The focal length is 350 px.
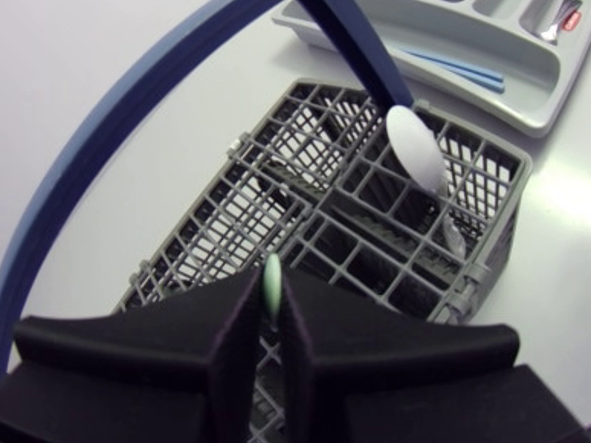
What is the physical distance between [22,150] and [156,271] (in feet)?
1.659

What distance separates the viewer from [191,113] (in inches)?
19.39

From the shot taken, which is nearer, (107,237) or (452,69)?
(452,69)

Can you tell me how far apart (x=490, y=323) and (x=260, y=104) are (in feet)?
1.155

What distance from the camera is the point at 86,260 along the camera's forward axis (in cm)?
47.6

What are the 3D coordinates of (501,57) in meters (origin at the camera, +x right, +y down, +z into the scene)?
(0.195, -0.145, 0.253)

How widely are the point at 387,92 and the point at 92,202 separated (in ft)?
1.903

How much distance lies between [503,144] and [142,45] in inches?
23.05

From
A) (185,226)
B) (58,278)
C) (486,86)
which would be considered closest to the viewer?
(185,226)

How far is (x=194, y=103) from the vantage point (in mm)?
504

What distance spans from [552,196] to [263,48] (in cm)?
43.9

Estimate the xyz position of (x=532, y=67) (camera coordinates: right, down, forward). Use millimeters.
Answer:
(212, -126, 231)

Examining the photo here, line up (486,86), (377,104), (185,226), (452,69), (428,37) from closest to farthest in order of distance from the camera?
(377,104) → (185,226) → (486,86) → (452,69) → (428,37)

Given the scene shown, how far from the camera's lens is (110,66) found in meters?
0.489

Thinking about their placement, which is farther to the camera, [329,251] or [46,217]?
[329,251]

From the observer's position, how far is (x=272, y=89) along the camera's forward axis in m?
0.417

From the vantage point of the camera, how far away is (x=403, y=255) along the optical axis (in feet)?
0.417

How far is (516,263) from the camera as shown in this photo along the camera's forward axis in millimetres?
200

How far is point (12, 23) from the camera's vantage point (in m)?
0.340

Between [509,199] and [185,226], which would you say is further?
[185,226]

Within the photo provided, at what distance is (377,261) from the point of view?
13.2 centimetres

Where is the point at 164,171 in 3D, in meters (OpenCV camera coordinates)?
(-0.186, -0.068, 0.461)

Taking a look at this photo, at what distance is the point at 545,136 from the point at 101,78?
62.7 cm
